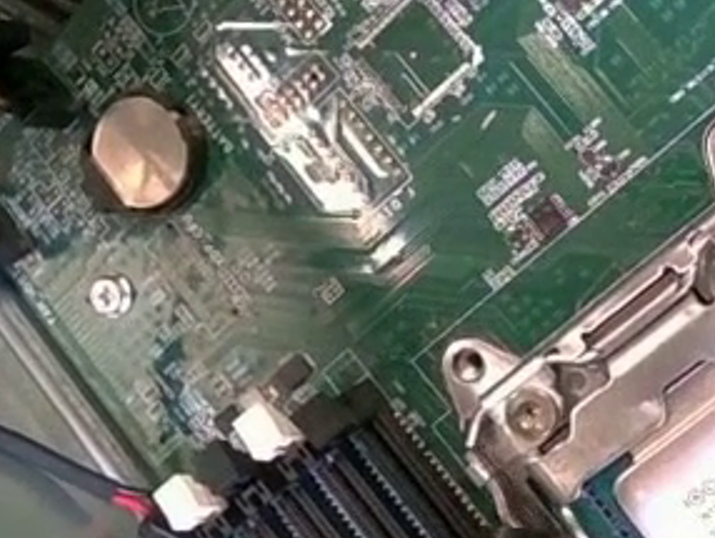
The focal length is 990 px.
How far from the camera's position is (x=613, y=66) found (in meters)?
0.15

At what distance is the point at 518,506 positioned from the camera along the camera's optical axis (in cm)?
16.1

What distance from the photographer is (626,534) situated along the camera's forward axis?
6.11 inches

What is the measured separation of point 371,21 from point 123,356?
7.8cm

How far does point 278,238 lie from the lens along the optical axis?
17.7 cm

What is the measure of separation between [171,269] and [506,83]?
7.1 cm

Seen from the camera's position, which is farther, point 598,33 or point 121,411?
point 121,411

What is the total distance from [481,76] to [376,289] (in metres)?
0.04

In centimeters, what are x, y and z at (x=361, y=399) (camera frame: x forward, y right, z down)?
(16.5, 0.1, 2.2)

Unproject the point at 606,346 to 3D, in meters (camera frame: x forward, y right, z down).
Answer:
(0.151, 0.039, 0.012)

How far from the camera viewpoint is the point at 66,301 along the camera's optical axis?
19.5cm

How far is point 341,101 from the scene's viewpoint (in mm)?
171

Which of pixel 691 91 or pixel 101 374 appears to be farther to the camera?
pixel 101 374

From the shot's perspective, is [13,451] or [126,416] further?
[126,416]

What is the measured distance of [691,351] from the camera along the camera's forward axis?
0.477 feet

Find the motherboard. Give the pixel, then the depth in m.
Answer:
(401, 63), 0.167 m

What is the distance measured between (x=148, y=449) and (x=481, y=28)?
0.327ft

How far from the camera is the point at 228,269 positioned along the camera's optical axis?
182 millimetres
